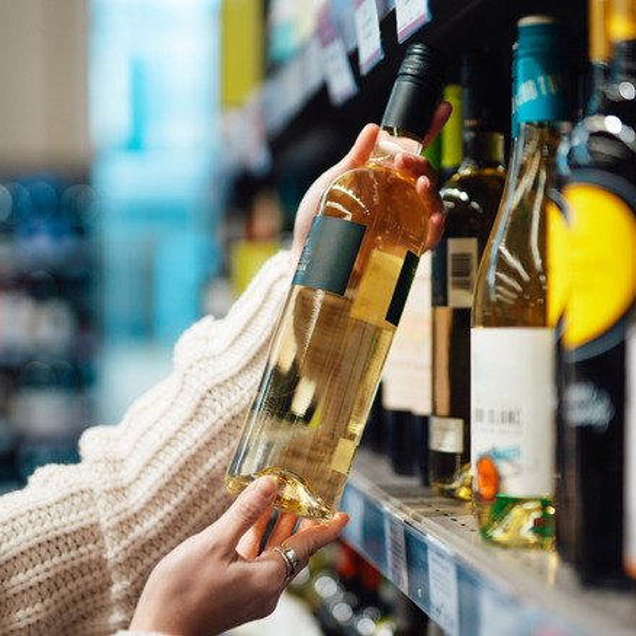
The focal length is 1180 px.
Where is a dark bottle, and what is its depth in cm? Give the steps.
Pixel: (459, 266)
Opposite edges: (442, 492), (481, 53)
Size in the image = √((481 − 442)² + (492 − 53)²) = 441 px
True size ≈ 30.4 cm
Distance from the camera = focal length × true size ÷ size in the image = 1180 × 30.4 ÷ 441 = 81.3 cm
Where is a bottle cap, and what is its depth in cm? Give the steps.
Pixel: (540, 71)
Opposite edges: (537, 16), (542, 121)
Size in the image = √((542 − 537)² + (121 − 16)²) = 105 px
True size ≈ 5.9 cm
Distance from the camera = focal length × true size ÷ size in the image = 1180 × 5.9 ÷ 105 = 66.3 cm
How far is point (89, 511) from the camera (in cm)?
90.0
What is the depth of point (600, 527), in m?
0.578
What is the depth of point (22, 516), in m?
0.885
